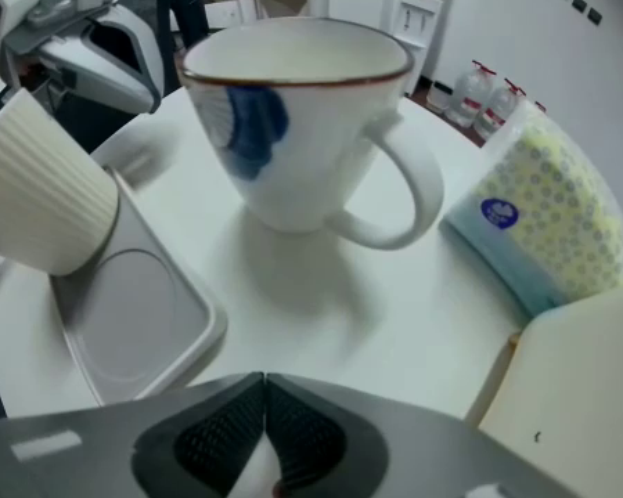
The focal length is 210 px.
From the camera's point of view, is the point at <380, 201> or the point at <305, 339> farther away?
=> the point at <380, 201>
How far into the scene is the point at <370, 228>, counting from the camera?
=> roughly 9.8 cm
Compute the depth of the point at <128, 385> in camera coordinates.
=> roughly 7.4 cm
Compare the point at <220, 327> with the point at <378, 401>: which one is closer to the camera?
=> the point at <378, 401>
In three-dimensional space, how far apart are the point at <380, 201> and the point at <128, 385>?
=> roughly 19.7 cm
Can you tell how far the point at <148, 172> is from the camera?
=> roughly 15.0 cm
